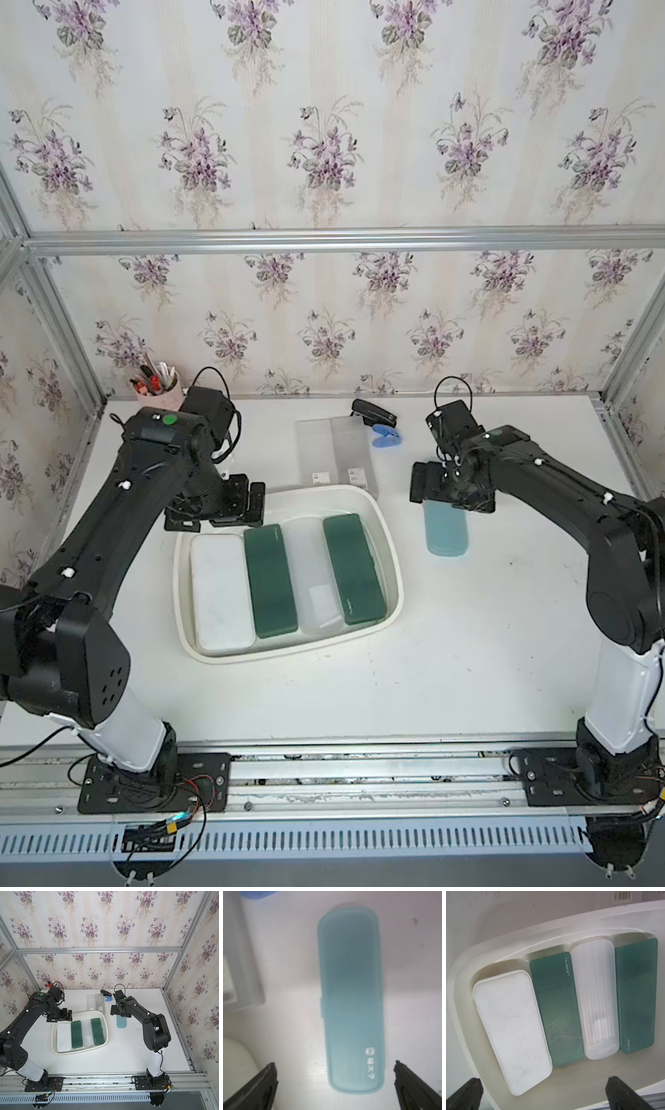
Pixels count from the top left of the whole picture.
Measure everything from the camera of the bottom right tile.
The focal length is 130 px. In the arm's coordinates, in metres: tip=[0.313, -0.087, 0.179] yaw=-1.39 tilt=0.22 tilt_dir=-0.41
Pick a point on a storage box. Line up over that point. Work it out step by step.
Storage box: at (456, 1006)
Spot straight below the gripper: (536, 1015)
Offset right in the image ≈ -0.100 m
Offset up in the image ≈ 0.032 m
Image right, in the arm's axes = (cos(yaw), sin(yaw)) = (cos(-1.39), sin(-1.39)) = (0.180, -0.984)
Image up, in the arm's axes = (-sin(yaw), cos(yaw)) = (0.984, 0.180)
Move = offset right × image right + offset up × image up = -0.100 × (0.180, -0.984) + 0.032 × (0.984, 0.180) = (0.013, 0.104) m
New position = tip + move = (0.313, -0.087) + (0.013, 0.104) = (0.326, 0.017) m
Distance to move = √(0.013² + 0.104²) = 0.105 m
Lined up before moving (within 0.02 m)? 0.105 ≥ 0.02, so no
